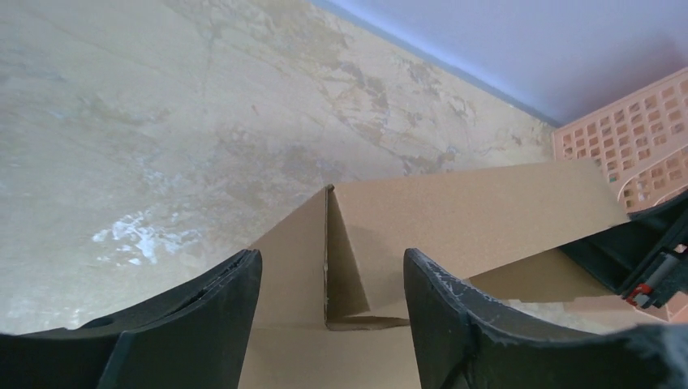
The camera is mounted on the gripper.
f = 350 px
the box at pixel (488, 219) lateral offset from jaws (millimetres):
86 to the right
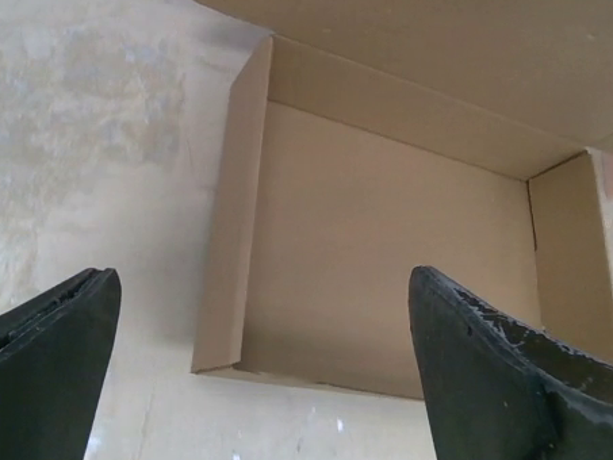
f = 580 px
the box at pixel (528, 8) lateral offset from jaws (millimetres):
132 to the right
